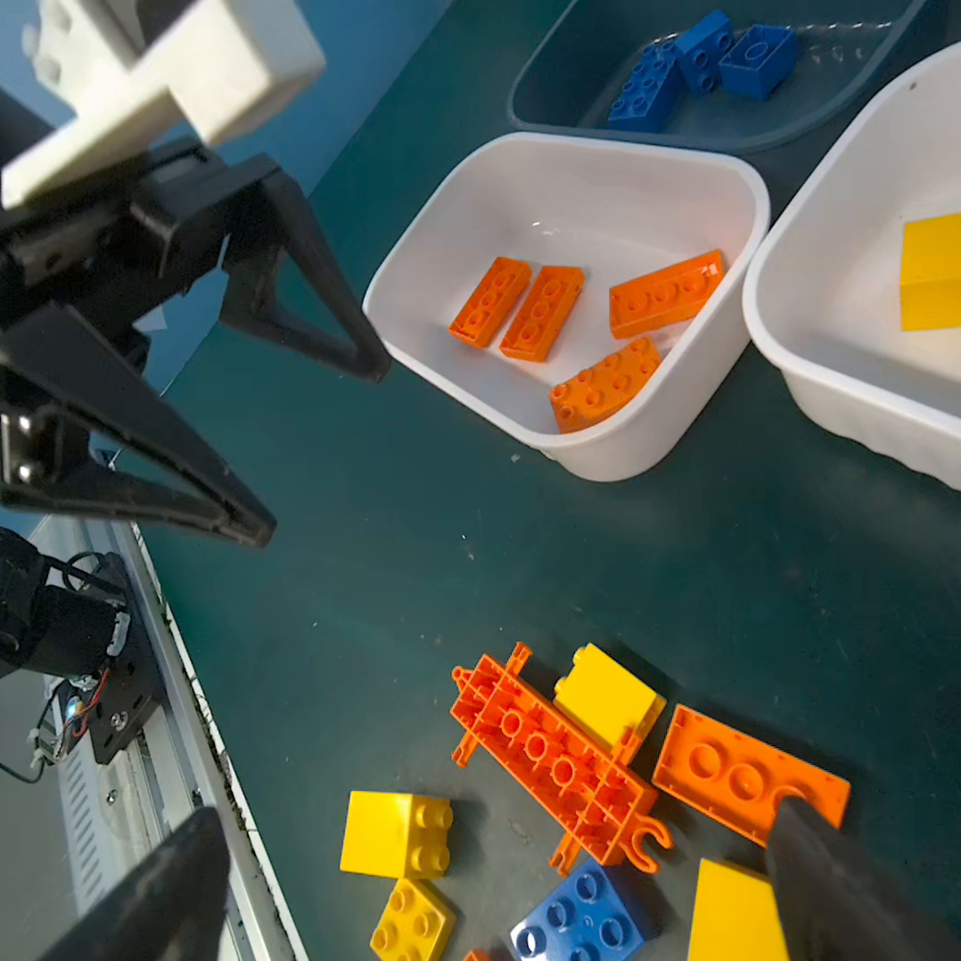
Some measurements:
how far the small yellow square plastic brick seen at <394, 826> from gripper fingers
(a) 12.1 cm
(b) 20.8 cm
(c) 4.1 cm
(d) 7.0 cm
(b)
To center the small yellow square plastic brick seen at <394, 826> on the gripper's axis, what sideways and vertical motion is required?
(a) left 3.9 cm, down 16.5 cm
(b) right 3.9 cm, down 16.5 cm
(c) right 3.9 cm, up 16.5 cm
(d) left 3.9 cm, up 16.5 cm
(a)
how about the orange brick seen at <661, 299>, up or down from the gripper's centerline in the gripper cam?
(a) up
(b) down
(a)
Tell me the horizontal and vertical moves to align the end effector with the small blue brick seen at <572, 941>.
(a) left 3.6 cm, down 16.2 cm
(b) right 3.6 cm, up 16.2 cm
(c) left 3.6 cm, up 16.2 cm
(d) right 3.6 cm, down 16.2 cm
(d)
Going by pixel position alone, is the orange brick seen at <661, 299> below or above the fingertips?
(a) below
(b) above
(b)
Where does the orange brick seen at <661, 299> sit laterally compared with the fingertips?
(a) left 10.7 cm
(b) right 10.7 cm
(b)
